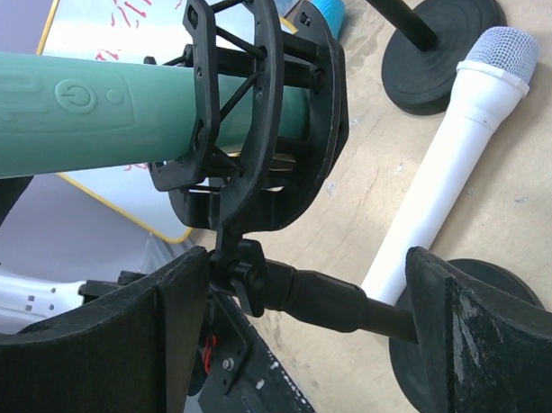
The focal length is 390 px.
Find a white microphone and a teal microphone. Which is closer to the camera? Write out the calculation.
White microphone: at (495, 70), depth ≈ 24.7 cm
Teal microphone: at (31, 113), depth ≈ 9.7 cm
Depths: 9.7 < 24.7
Closer to the camera: teal microphone
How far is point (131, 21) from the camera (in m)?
0.461
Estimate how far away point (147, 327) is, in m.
0.091
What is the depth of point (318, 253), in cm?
39.1
